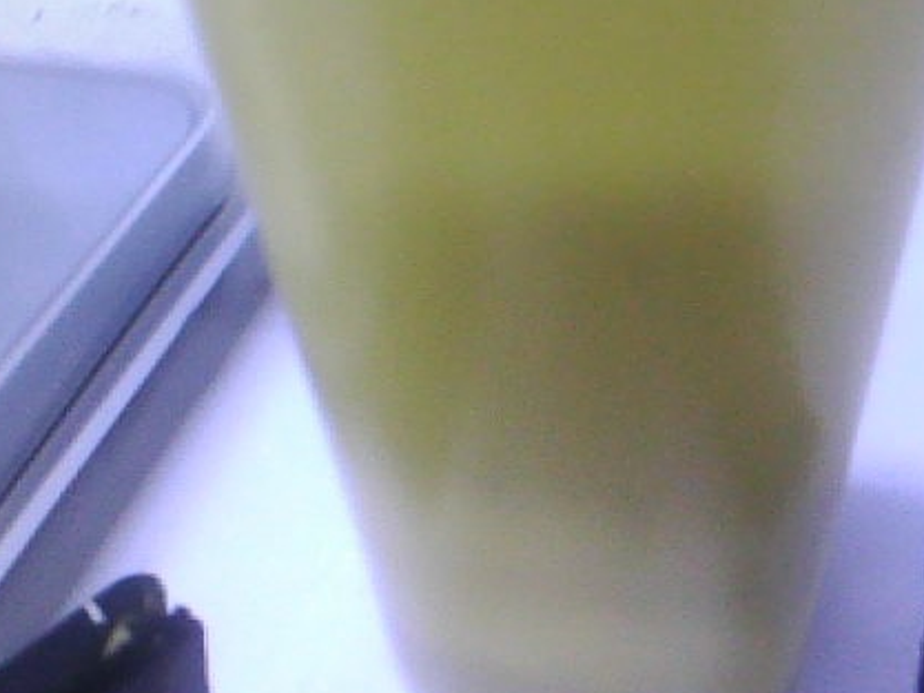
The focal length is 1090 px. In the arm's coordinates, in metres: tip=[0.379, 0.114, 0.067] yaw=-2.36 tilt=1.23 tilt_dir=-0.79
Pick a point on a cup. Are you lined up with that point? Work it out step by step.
Cup: at (581, 107)
Spot straight below the gripper: (561, 645)
Offset right in the image: about 0.004 m
Offset up in the image: about -0.007 m, after correcting for the viewing angle (in raw pixels, the point is above the landing spot)
Image right, in the arm's axes = (cos(yaw), sin(yaw)) = (cos(-2.36), sin(-2.36)) = (-0.710, -0.704)
Image up, in the arm's axes = (-sin(yaw), cos(yaw)) = (0.704, -0.710)
Move = offset right * image right + offset up * image up = 0.004 * (-0.710, -0.704) + (-0.007) * (0.704, -0.710) = (-0.008, 0.002) m
New position = tip + move = (0.379, 0.114) + (-0.008, 0.002) = (0.371, 0.116) m
Distance to move = sqrt((-0.008)^2 + 0.002^2) = 0.008 m
Lined up (within 0.02 m)? 0.008 < 0.02, so yes
